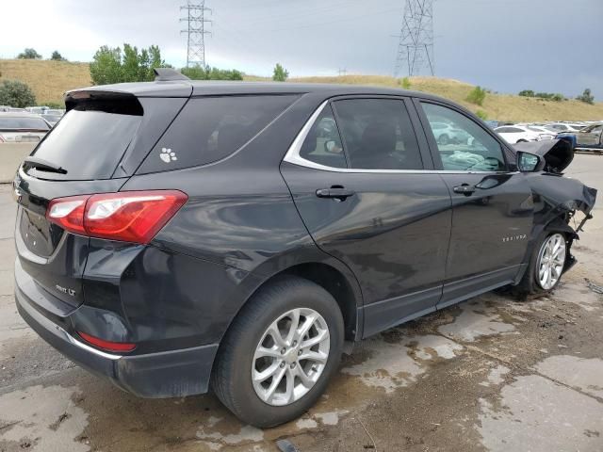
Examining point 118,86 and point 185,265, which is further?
point 118,86

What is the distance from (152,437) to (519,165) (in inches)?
134

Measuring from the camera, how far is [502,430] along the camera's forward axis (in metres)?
2.70

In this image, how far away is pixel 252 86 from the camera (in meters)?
2.70

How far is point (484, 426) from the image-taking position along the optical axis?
8.98 feet

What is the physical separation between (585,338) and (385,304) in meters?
1.93

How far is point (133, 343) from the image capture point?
6.98ft

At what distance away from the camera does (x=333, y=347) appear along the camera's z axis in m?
2.81

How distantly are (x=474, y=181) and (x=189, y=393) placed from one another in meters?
2.44

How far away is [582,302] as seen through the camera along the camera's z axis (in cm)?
469

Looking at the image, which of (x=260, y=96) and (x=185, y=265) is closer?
(x=185, y=265)

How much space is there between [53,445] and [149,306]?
41.4 inches

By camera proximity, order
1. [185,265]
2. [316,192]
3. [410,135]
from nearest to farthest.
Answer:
1. [185,265]
2. [316,192]
3. [410,135]

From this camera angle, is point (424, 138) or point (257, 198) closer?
point (257, 198)

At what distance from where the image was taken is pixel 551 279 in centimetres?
476

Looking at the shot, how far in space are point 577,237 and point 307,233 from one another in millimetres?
3528

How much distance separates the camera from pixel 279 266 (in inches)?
96.1

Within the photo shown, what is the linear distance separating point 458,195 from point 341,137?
1.04 meters

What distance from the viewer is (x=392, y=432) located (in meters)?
2.67

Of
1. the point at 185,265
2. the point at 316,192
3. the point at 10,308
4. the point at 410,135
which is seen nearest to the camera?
the point at 185,265

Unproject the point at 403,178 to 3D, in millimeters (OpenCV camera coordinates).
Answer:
(638, -297, 3111)

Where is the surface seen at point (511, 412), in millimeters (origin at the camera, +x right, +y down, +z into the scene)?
(1206, 1076, 2869)

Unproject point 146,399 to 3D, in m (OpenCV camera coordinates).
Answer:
(-0.92, 1.03, 2.97)
